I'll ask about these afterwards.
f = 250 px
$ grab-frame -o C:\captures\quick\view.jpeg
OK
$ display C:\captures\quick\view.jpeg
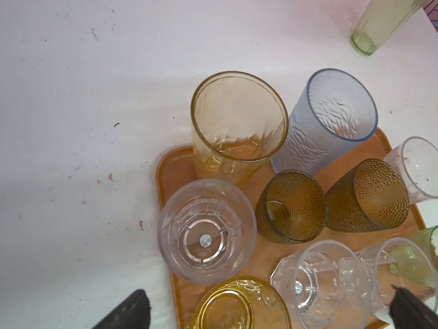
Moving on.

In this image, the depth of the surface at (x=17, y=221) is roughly 297 millimetres.
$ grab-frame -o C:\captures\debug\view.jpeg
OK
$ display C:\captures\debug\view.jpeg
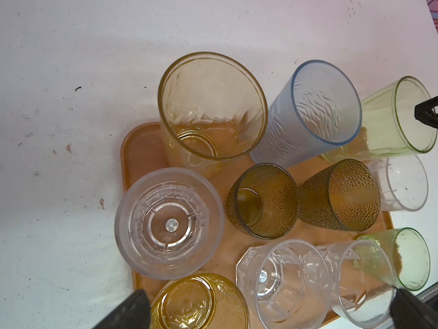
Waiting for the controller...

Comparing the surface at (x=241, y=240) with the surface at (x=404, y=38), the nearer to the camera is the surface at (x=241, y=240).
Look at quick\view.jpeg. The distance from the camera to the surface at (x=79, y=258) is 291 millimetres.
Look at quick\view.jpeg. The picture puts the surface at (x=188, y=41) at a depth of 415 millimetres.
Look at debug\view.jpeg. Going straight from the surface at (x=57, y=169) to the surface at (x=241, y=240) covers 210 millimetres.
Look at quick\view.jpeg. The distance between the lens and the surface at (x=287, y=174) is 265 millimetres.
